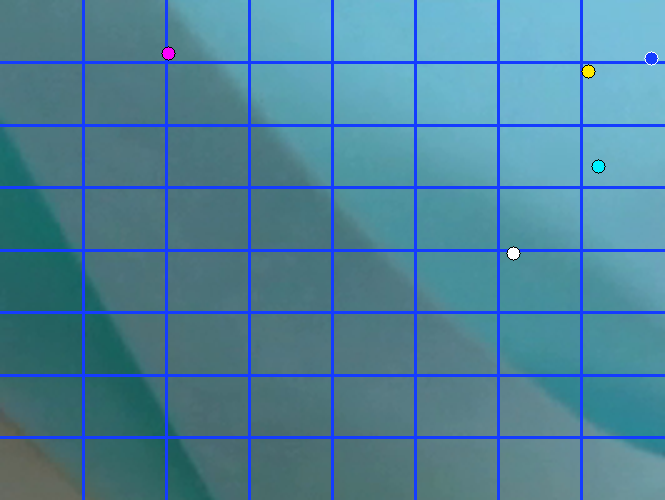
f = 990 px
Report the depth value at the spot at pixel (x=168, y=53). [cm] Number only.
6.8
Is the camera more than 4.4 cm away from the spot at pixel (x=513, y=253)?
yes
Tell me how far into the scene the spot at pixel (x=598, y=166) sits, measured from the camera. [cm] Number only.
8.8
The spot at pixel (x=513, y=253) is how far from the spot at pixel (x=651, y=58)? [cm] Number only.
2.3
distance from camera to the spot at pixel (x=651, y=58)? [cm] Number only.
9.0
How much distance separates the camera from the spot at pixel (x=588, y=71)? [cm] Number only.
8.6
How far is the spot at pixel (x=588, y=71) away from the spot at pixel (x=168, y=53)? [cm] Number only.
3.8
